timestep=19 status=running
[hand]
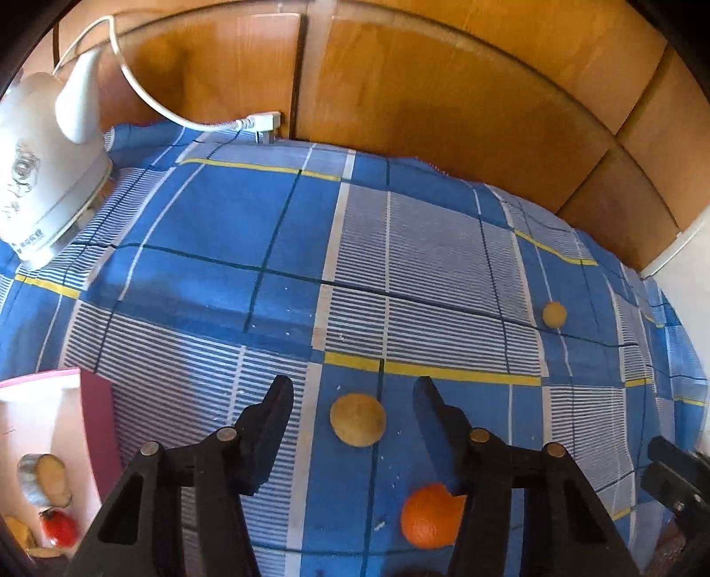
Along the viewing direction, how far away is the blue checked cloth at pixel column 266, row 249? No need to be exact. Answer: About 17 cm.
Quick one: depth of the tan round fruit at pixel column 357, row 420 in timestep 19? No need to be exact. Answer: About 12 cm.
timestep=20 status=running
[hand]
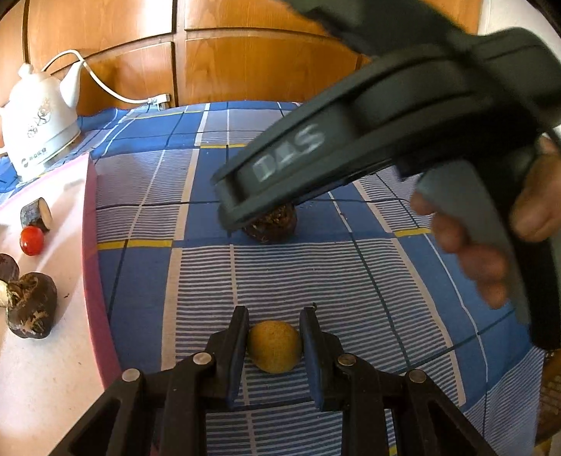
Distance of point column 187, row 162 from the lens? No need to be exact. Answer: About 24 cm.
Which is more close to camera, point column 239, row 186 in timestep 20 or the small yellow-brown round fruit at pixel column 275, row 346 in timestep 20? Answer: Point column 239, row 186 in timestep 20.
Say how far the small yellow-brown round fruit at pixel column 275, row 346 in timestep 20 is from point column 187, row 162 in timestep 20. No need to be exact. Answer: About 22 cm.
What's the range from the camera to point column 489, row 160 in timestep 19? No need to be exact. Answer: About 27 cm.
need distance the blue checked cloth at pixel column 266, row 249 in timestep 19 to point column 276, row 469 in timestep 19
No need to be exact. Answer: About 13 cm.
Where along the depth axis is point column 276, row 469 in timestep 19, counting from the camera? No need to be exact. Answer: About 12 cm.
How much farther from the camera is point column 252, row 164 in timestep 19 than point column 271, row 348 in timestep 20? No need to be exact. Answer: 12 cm.
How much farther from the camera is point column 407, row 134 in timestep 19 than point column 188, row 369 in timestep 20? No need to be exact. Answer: 19 cm.
